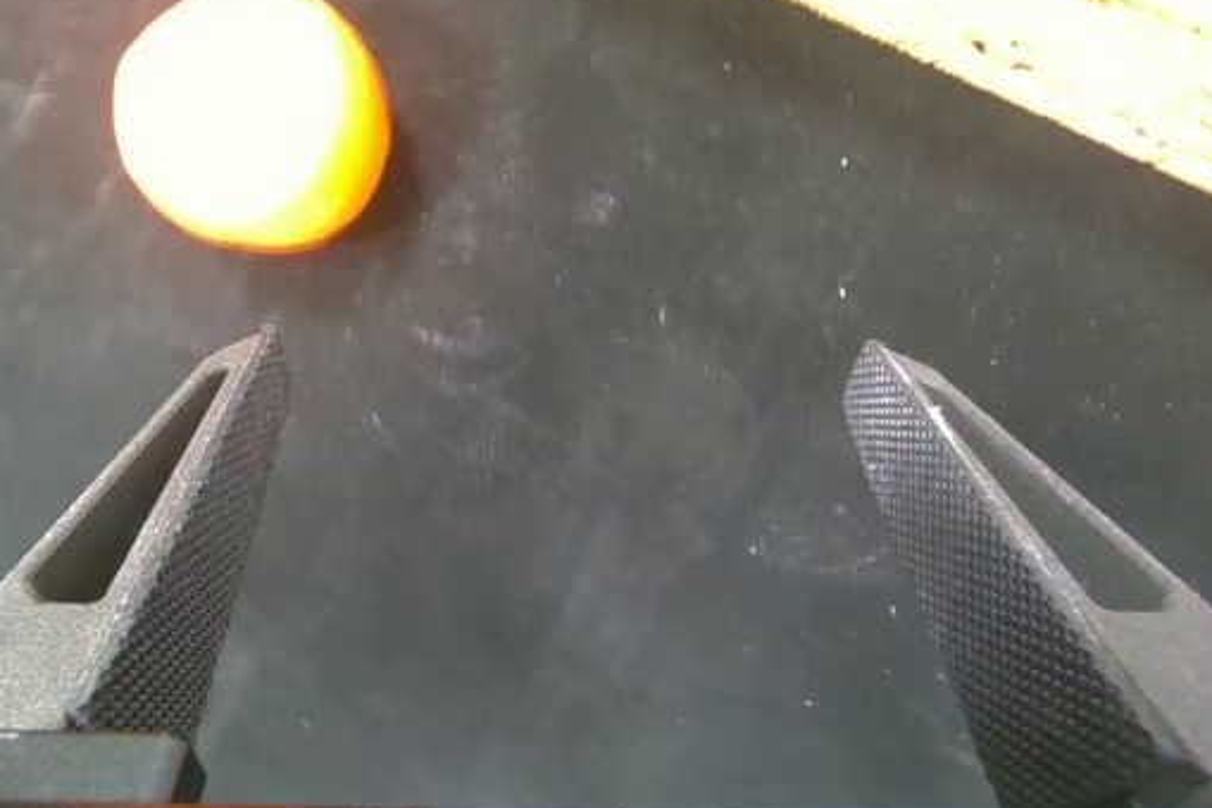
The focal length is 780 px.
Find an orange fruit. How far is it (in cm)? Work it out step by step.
Pixel: (253, 117)
Edge pixels: (155, 20), (354, 219)
Size in pixels = sqrt((354 - 155)^2 + (219 - 20)^2) = 281 px
Real size: about 7.4 cm
Depth = focal length * real size / size in pixels = 780 * 7.4 / 281 = 20.5 cm
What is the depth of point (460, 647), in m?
0.25
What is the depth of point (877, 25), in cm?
22.8
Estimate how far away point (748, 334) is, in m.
0.24
